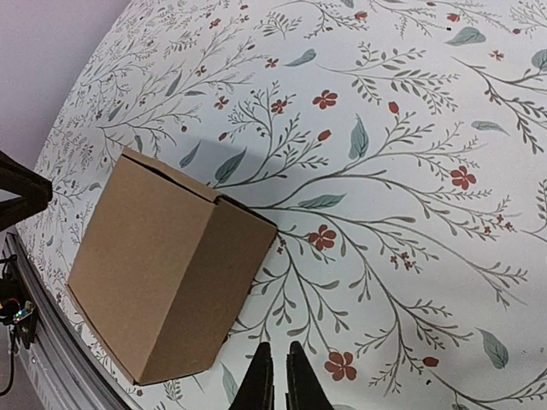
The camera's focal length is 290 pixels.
How much up-down offset separates the box located at (172, 252) from the TCP's approach line in the tool frame in metres?
Up by 0.012 meters

State the lateral offset of the box located at (172, 252) with respect to the gripper tips. (in metres)
Left by 0.049 meters

How far is the box located at (172, 252) in front of your fingers, counting only the gripper's forward direction in metres?
About 0.045 meters

